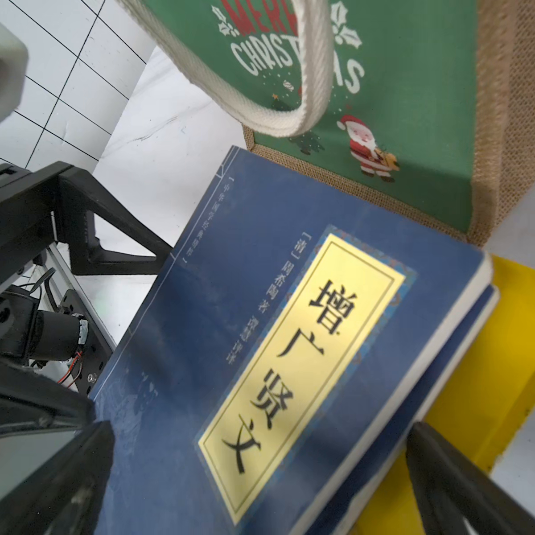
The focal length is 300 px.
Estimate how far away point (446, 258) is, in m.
0.082
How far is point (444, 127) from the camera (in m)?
0.139
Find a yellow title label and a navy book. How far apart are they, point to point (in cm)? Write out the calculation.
Yellow title label: pixel (343, 294), depth ~ 9.7 cm
Navy book: pixel (310, 298), depth ~ 10.4 cm
Offset across the image ~ 1.0 cm
Depth offset = 10.4 - 9.7 = 0.7 cm
Straight-line distance = sqrt(offset across the image**2 + depth offset**2) = sqrt(1.0**2 + 0.7**2) = 1.2 cm
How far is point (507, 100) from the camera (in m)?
0.112
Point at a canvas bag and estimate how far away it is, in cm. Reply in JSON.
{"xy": [420, 103], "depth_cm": 13.6}
